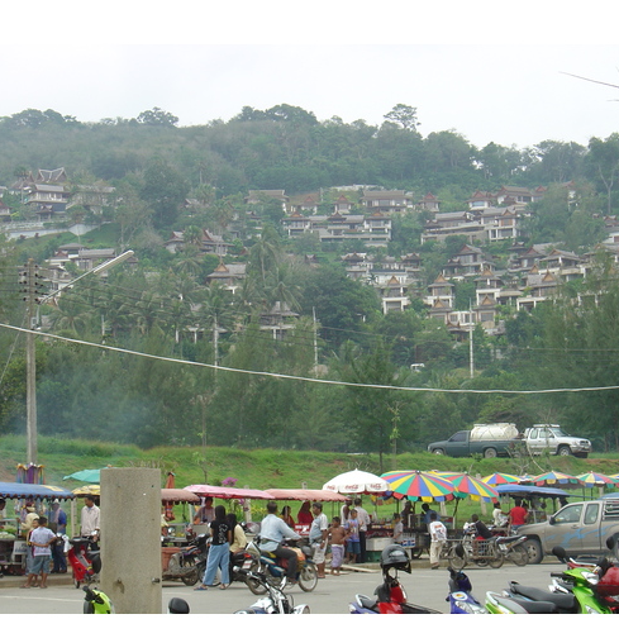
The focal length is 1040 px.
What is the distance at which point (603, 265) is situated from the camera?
62257 millimetres

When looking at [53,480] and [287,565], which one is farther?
[53,480]

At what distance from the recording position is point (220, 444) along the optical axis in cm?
5478

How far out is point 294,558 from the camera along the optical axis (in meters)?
15.3

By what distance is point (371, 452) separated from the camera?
2108 inches

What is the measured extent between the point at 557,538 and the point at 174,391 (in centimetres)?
3424

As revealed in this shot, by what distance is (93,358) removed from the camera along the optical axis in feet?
197

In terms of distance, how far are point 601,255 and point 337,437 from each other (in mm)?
19768

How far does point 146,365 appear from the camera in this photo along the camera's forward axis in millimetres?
54763

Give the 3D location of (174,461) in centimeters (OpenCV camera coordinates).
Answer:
(-607, 681, 4661)

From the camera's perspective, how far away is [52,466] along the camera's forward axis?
140 ft

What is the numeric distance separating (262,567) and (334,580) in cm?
437

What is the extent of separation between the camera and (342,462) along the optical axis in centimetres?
5136

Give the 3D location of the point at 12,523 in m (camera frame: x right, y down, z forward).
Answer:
(-6.86, 4.94, 23.97)

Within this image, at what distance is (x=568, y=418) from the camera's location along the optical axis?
58735mm

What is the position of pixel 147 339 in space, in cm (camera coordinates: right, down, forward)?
(-892, 167, 5732)

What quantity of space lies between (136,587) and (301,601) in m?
7.43

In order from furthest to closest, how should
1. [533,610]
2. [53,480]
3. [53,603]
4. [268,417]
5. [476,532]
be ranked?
[268,417], [53,480], [476,532], [53,603], [533,610]

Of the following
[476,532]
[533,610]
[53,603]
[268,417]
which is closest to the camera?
[533,610]

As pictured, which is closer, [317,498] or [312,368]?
[317,498]

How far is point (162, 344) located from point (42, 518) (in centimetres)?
3898

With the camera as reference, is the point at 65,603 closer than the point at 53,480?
Yes

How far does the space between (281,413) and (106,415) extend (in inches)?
361
